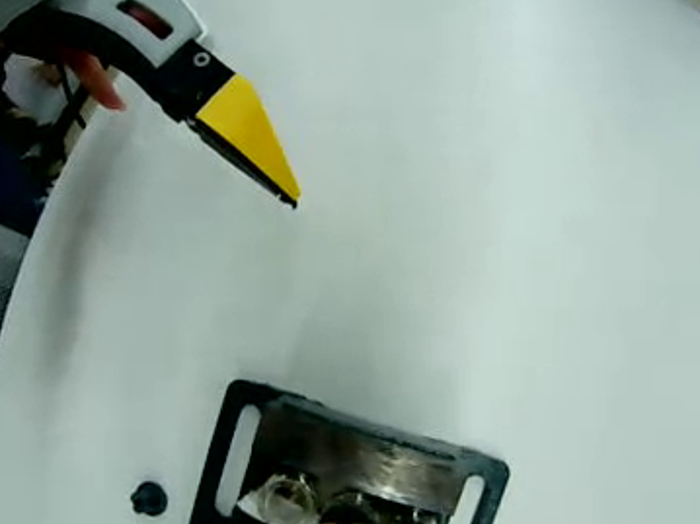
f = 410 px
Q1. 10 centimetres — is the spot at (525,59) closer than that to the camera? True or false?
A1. false

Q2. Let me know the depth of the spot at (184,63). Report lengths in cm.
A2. approx. 12 centimetres

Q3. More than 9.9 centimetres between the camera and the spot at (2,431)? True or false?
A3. true

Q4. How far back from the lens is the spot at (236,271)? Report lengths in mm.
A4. approx. 203 millimetres

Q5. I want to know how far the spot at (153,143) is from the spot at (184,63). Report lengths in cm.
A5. approx. 14 centimetres

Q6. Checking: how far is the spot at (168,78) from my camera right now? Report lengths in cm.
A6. approx. 12 centimetres

